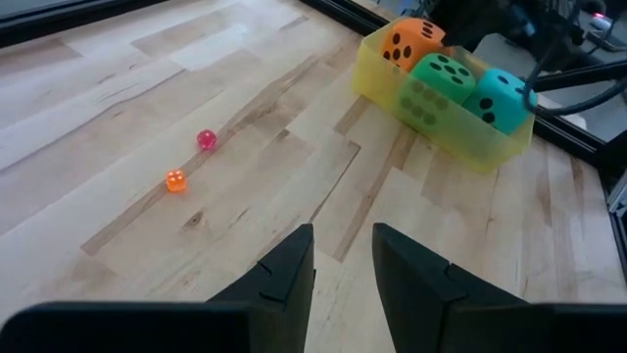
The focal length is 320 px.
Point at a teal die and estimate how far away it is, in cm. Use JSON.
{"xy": [495, 103], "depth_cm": 41.7}
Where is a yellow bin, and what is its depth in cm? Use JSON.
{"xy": [484, 147], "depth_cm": 40.3}
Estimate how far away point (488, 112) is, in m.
0.423
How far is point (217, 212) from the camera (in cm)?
28.3
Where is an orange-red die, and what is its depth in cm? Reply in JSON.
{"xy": [174, 176], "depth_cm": 27.9}
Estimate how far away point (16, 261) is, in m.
0.215
